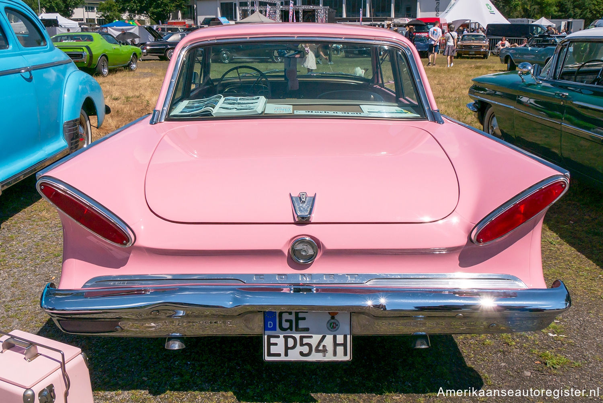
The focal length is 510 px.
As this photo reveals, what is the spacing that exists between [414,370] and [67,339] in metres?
1.78

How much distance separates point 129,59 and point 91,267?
15.8 meters

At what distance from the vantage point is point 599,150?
4023mm

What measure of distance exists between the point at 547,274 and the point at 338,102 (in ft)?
5.96

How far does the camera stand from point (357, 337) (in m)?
2.70

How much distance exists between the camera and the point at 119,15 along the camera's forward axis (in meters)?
64.8

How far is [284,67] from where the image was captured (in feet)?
10.4

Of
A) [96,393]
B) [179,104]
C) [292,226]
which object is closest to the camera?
[292,226]

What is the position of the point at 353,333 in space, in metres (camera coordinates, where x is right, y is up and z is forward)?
(0.20, -0.50, 1.93)

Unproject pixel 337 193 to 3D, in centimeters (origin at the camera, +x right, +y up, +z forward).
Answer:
(14, 3, 196)

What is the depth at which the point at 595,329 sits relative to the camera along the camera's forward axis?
2795 mm

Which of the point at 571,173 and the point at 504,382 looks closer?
the point at 504,382

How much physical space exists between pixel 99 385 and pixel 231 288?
37.2 inches

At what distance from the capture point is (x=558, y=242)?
397 cm

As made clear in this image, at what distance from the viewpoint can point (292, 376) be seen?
2396mm

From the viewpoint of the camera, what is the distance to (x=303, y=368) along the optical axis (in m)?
2.46

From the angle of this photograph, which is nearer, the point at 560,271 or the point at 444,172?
the point at 444,172

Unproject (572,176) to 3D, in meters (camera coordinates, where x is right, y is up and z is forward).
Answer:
(2.47, 0.23, 4.64)

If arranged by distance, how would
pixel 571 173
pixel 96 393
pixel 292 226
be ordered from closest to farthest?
pixel 292 226 < pixel 96 393 < pixel 571 173

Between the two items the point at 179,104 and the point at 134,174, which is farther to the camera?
the point at 179,104

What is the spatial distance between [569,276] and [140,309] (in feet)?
9.33

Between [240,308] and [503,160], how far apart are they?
1274 millimetres

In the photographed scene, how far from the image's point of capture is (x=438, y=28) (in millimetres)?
20375
